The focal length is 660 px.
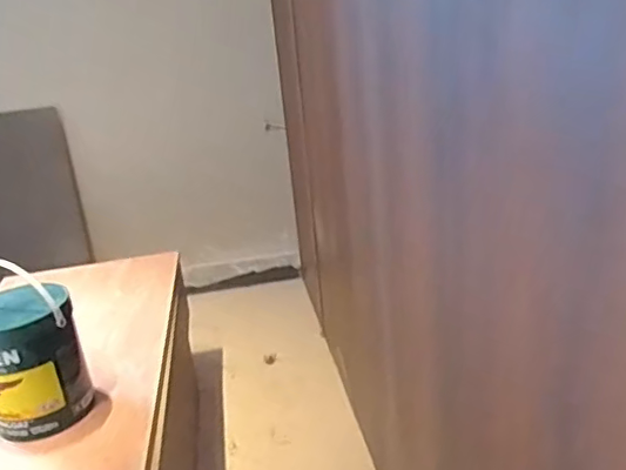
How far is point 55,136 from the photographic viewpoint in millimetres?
2049

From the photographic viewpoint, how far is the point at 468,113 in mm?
609

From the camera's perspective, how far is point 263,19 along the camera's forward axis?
7.802 ft

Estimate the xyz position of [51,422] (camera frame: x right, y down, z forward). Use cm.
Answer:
(-42.6, 30.4, 106.3)

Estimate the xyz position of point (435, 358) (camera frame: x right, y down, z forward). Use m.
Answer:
(0.156, 0.158, 0.846)

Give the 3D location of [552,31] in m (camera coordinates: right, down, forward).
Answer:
(0.160, -0.136, 0.443)

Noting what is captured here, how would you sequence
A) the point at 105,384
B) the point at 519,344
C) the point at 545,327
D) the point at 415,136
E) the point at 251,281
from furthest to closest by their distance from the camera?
1. the point at 251,281
2. the point at 105,384
3. the point at 415,136
4. the point at 519,344
5. the point at 545,327

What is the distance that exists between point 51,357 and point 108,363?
224mm

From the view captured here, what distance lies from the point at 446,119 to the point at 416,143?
124 mm

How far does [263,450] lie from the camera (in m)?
1.480

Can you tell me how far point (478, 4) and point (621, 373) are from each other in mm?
322

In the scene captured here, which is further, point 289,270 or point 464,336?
point 289,270

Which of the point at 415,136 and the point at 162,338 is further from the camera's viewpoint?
the point at 162,338

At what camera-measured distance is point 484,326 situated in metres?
0.642

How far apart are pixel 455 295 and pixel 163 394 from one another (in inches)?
25.77

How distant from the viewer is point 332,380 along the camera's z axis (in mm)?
1651

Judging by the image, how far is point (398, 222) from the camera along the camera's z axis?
92.4 centimetres

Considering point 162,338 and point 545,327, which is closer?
point 545,327

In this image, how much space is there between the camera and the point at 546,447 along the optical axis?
0.527 metres

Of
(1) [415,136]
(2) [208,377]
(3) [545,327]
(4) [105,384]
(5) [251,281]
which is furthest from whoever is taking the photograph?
(5) [251,281]

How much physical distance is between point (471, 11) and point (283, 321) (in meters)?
1.497

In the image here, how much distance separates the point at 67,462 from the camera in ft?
3.418

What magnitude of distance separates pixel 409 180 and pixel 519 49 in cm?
34.7
